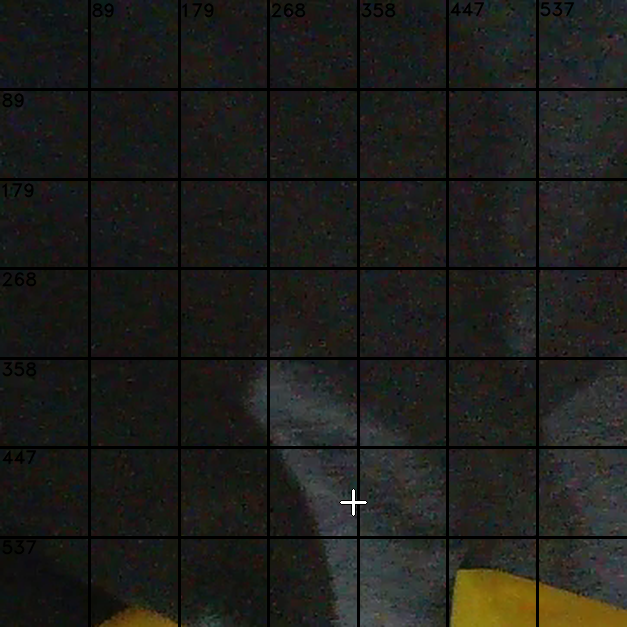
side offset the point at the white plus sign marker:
0.5 centimeters right.
